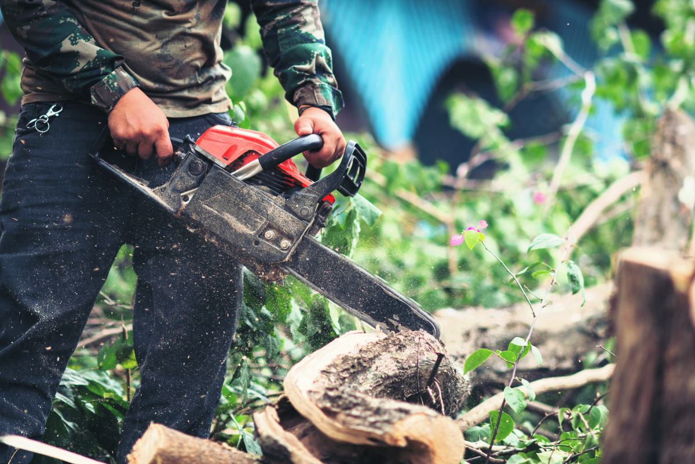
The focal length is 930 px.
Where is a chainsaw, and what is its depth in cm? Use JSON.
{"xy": [274, 215], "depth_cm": 164.0}
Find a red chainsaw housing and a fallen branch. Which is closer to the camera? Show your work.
Red chainsaw housing: pixel (247, 152), depth ≈ 167.3 cm
Fallen branch: pixel (538, 389), depth ≈ 193.0 cm
Compare the depths: 167.3 < 193.0
Closer: red chainsaw housing
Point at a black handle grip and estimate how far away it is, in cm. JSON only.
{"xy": [291, 150], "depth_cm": 164.2}
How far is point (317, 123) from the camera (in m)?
1.756
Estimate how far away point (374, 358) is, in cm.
154.5
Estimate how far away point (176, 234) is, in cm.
170.2
